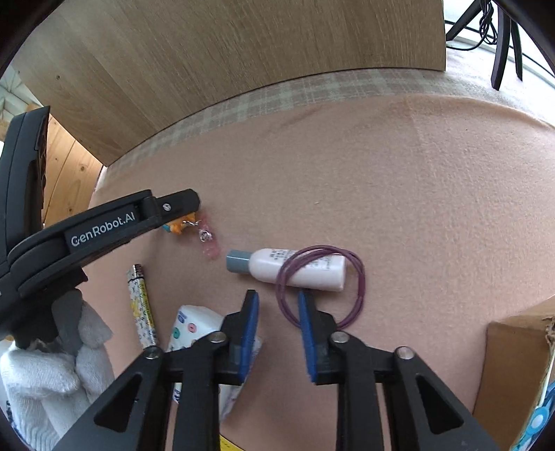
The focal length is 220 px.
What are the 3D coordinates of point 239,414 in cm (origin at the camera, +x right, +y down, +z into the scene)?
(-2.8, 13.6, 11.0)

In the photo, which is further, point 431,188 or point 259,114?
point 259,114

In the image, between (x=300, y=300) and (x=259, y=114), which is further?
(x=259, y=114)

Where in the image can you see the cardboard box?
(514, 365)

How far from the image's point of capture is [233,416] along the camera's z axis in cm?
11.1

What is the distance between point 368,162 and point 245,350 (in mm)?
137

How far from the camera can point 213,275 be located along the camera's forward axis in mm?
153

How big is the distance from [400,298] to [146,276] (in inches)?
8.37

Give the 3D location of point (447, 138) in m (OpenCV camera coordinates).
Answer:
(0.133, -0.072, 0.120)

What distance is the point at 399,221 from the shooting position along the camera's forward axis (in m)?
0.119

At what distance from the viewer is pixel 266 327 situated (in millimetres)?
127

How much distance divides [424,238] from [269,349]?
0.394ft

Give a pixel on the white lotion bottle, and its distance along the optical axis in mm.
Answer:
[315, 277], 110 mm

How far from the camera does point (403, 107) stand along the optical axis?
14.1 cm

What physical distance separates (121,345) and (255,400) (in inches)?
6.88

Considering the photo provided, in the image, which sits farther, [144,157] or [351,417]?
[144,157]

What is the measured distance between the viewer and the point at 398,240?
0.380 feet

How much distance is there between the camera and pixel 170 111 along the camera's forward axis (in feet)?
0.761

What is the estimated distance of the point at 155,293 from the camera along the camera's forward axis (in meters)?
0.169
